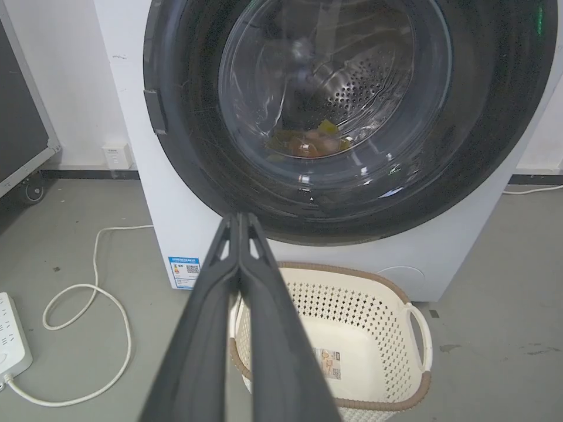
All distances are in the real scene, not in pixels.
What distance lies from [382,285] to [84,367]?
0.623 m

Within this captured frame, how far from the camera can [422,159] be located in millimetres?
431

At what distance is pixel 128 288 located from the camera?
70.2cm

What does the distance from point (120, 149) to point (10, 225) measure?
0.473 metres

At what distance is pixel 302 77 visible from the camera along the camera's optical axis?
16.57 inches

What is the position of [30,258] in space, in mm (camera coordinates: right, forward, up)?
(-763, 770, -149)

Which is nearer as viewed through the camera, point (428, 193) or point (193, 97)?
point (193, 97)

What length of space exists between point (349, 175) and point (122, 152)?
92.0 centimetres

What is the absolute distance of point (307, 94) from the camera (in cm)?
43.5

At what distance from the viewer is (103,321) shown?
0.626m

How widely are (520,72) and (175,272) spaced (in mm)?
661

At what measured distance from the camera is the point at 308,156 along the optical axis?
0.492 metres

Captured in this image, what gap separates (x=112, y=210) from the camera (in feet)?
3.171

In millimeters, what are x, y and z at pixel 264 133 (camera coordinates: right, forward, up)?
(-29, 468, 126)

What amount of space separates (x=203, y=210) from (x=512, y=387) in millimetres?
669

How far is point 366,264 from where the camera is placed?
605mm

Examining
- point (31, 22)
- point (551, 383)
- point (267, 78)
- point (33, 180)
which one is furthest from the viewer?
point (33, 180)

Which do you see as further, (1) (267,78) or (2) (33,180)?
(2) (33,180)

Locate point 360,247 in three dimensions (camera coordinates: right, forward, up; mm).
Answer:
(150, 576, -70)

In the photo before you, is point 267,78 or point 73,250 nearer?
point 267,78

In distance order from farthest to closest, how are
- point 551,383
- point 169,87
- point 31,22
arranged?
point 31,22
point 551,383
point 169,87

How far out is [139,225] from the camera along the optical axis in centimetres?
90.0

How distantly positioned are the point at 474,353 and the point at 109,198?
3.840 ft
